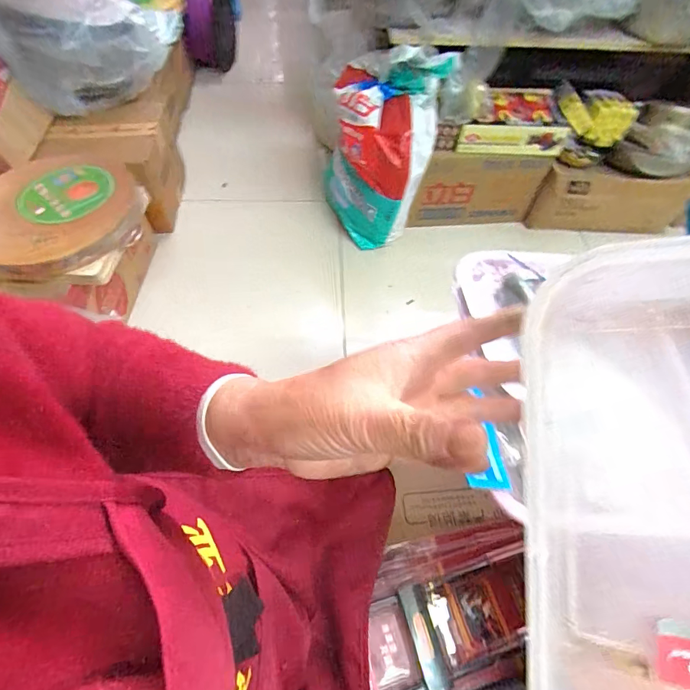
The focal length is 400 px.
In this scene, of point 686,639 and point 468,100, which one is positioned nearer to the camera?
point 686,639

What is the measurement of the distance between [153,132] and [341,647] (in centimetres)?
124.4

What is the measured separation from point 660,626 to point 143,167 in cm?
127.5

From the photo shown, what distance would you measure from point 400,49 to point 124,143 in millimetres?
758

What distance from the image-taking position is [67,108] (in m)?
1.07

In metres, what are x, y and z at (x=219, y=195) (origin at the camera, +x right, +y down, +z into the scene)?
(-0.412, -0.491, 1.321)

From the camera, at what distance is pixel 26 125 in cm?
107.4

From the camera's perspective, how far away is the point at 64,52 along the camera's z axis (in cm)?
100.1

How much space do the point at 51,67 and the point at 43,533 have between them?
133.8 centimetres

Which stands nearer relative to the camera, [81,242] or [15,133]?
[81,242]

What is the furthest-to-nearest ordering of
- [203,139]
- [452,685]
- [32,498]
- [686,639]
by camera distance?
[203,139], [452,685], [686,639], [32,498]

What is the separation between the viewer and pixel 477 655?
48.0 centimetres

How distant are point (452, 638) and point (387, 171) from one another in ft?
3.27

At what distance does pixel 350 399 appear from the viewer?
0.18 metres

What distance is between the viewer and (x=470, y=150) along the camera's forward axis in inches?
45.32

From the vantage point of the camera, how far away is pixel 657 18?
3.746 ft

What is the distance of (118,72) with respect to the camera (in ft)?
3.35

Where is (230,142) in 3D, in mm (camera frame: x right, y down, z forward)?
(-383, -676, 1343)

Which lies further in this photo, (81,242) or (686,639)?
(81,242)

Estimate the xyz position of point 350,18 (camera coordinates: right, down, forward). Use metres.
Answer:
(0.015, -0.960, 1.185)

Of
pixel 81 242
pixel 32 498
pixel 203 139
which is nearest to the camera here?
pixel 32 498

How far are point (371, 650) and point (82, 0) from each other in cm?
152.9

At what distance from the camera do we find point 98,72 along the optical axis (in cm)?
102.7
